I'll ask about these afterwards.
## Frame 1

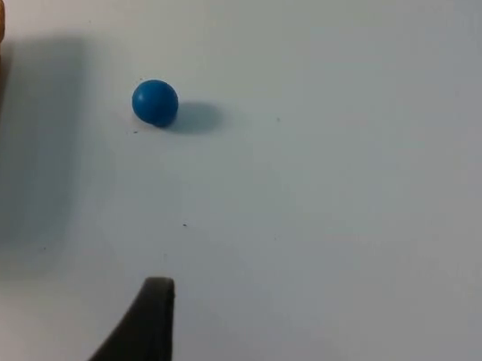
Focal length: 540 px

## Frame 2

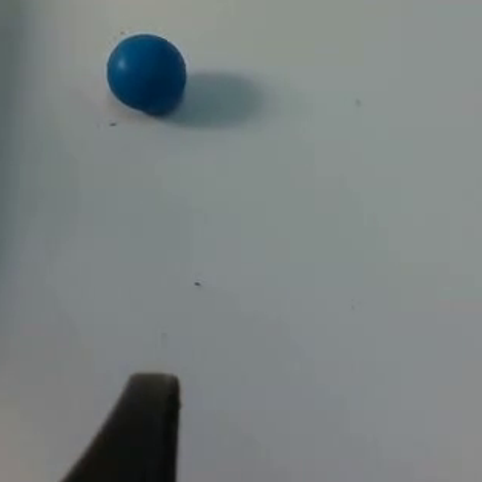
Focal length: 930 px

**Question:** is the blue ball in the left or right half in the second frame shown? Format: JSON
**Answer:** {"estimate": "left"}

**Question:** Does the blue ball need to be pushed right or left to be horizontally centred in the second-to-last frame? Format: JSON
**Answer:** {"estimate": "right"}

